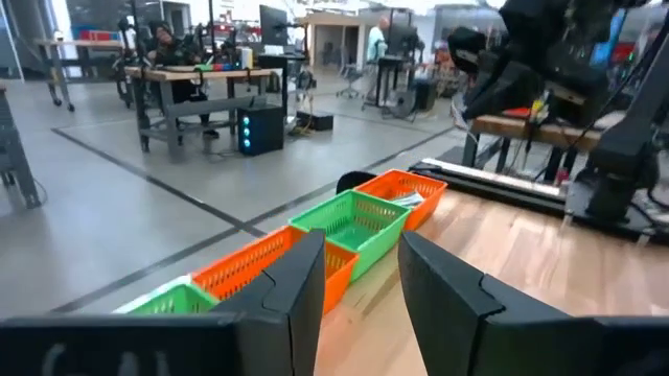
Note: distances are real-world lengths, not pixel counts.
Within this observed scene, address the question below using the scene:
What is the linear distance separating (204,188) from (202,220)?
556mm

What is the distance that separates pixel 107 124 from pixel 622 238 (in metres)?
5.222

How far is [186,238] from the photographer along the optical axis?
2.005 m

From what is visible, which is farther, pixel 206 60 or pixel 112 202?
pixel 206 60

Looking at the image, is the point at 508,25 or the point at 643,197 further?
the point at 643,197

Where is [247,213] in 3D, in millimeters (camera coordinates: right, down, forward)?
(-619, 155, 2341)

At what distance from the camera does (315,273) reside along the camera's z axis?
0.080m

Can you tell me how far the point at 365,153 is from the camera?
378.8 cm

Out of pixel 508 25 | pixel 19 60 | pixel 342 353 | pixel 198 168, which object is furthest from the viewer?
pixel 19 60

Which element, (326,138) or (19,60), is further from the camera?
(19,60)

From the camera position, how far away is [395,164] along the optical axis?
11.279 ft

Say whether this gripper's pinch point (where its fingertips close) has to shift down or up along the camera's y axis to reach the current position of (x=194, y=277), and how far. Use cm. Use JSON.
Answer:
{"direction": "down", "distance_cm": 6.6}

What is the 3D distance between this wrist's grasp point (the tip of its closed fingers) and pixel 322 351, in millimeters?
258

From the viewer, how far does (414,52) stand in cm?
519.9

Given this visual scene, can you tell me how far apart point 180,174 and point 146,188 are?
339 millimetres

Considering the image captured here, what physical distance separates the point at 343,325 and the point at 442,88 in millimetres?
6060

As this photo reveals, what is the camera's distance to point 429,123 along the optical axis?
204.60 inches

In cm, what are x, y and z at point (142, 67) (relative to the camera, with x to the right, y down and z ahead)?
(-175.4, -112.0, 303.3)

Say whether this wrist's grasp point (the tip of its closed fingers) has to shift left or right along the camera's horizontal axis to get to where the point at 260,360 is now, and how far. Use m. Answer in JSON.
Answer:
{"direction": "left", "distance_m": 0.019}

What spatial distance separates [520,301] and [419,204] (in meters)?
0.475

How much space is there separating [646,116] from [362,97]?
18.285 feet

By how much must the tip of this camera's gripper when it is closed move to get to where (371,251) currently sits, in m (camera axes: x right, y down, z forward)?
(0.033, 0.056, 0.314)

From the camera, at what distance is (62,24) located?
16.190 ft

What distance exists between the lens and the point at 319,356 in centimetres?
32.2

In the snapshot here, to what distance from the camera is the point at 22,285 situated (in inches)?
61.55

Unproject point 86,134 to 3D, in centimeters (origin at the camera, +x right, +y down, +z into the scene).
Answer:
(-294.8, -67.1, 394.3)

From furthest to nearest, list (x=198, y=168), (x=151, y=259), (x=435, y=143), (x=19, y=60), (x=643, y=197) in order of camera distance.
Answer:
(x=19, y=60)
(x=435, y=143)
(x=198, y=168)
(x=151, y=259)
(x=643, y=197)
